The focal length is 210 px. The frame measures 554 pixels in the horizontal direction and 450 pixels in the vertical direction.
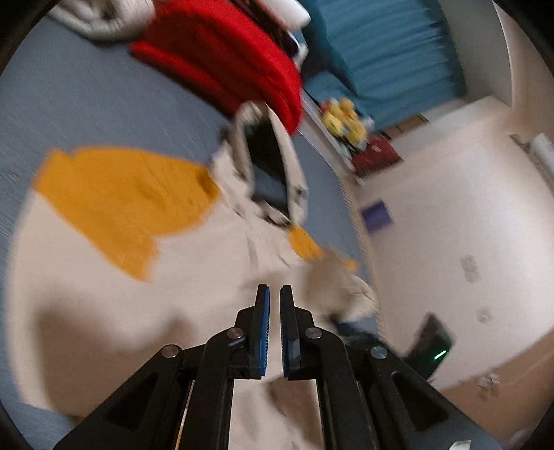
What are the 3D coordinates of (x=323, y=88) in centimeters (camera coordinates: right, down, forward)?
(40.0, -120.3, 145.1)

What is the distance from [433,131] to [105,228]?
208.7cm

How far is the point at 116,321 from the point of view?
0.502 ft

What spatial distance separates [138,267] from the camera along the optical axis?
0.195m

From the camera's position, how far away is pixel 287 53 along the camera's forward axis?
0.456 metres

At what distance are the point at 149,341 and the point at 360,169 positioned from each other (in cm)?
151.7

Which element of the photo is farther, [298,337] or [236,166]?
[236,166]

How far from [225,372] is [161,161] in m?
0.303

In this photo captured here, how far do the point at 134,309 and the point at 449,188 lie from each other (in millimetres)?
1732

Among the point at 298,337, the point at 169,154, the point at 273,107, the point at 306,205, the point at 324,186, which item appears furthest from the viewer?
the point at 324,186

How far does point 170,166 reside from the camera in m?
0.286

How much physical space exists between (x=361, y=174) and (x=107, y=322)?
61.98 inches

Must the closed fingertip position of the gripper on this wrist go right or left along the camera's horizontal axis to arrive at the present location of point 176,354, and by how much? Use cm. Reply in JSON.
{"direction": "left", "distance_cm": 3.9}

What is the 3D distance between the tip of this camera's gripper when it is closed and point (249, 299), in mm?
203

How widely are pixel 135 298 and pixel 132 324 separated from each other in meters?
0.028

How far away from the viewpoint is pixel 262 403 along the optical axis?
23.1cm

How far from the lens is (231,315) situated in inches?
10.96

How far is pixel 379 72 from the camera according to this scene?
124.7 centimetres

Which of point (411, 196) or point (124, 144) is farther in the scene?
point (411, 196)

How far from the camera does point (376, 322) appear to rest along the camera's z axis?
0.876m

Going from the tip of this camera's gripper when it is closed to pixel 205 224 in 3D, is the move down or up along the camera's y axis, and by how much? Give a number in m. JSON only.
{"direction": "up", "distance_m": 0.048}

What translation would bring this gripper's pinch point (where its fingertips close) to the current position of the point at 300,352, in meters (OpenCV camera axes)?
(0.010, 0.012, -0.056)

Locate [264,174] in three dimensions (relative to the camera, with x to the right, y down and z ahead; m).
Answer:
(-0.024, -0.121, 0.434)

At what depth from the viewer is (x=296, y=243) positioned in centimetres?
52.6

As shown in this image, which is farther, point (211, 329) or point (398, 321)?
point (398, 321)

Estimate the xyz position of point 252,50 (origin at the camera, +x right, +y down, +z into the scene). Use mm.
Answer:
(-55, -423, 356)

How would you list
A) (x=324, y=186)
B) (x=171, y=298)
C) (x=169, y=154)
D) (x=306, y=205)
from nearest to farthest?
(x=171, y=298), (x=169, y=154), (x=306, y=205), (x=324, y=186)
